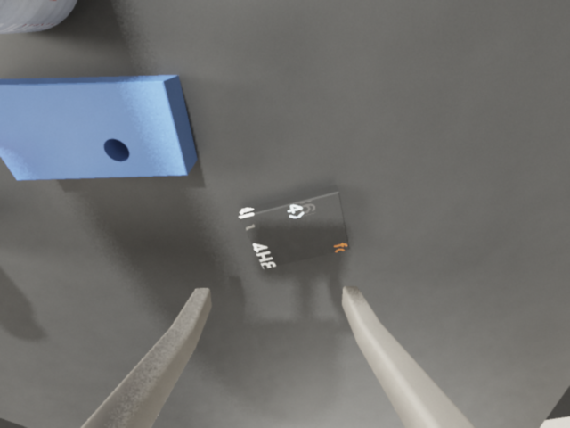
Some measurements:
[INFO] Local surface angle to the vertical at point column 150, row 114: 90 degrees
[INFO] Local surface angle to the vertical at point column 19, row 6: 2 degrees
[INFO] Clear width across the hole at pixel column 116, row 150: 1.1 cm
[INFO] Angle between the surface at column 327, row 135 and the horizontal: 0 degrees
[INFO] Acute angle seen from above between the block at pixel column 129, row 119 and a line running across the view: 1 degree
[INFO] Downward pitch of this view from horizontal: 55 degrees
